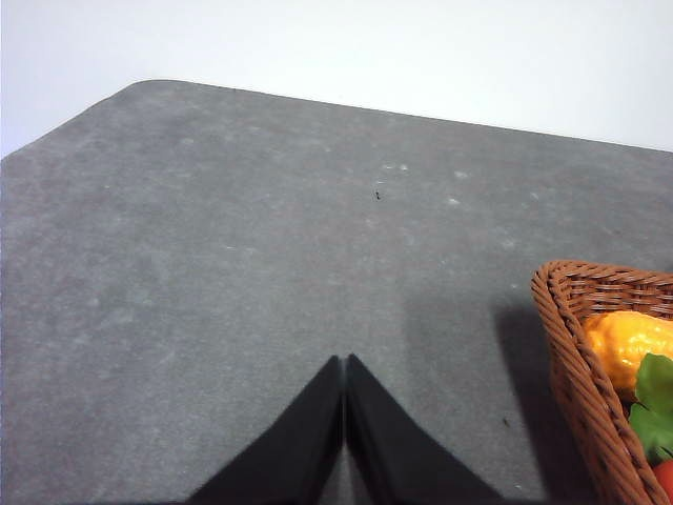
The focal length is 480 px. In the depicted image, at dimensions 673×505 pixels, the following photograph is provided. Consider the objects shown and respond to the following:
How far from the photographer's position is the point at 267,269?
0.35 meters

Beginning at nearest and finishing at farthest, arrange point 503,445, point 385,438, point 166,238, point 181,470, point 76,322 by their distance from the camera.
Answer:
point 385,438 < point 181,470 < point 503,445 < point 76,322 < point 166,238

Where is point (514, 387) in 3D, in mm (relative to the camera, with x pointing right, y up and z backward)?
(99, -81, -288)

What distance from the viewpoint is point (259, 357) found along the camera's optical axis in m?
0.28

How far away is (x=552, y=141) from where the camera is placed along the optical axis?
0.70 m

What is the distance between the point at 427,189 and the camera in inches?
19.87

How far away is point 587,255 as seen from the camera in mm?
433

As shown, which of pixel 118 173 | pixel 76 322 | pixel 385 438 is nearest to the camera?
pixel 385 438

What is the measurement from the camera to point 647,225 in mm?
498

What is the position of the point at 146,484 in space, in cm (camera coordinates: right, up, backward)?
(-8.9, -10.2, -21.0)

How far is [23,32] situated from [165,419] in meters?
0.70

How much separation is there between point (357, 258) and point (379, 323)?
0.08m

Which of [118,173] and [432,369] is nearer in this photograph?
[432,369]

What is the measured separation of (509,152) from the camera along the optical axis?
64.0 centimetres

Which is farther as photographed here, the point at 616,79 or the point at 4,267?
the point at 616,79

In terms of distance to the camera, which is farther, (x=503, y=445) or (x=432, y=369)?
(x=432, y=369)

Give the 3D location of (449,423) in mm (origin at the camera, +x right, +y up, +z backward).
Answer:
(54, -93, -260)

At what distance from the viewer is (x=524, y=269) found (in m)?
0.40

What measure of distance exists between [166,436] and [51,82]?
0.69 meters

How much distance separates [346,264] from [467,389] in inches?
5.34

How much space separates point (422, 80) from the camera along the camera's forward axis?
27.34 inches

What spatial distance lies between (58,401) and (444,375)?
20.8cm

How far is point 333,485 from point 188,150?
0.39 m
